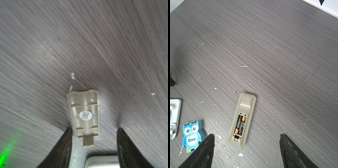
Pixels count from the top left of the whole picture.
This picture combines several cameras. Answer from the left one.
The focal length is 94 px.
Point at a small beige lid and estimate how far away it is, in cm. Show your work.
Position in the image: (85, 113)
Endpoints: (72, 119), (98, 117)
Size in pixels = √((98 − 72)² + (119 − 117)²) = 26 px
True size ≈ 2.4 cm
Depth = focal length × true size / size in pixels = 94 × 2.4 / 26 = 8.7 cm
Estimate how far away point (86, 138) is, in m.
0.097
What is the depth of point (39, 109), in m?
0.079
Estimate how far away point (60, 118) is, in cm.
8.6
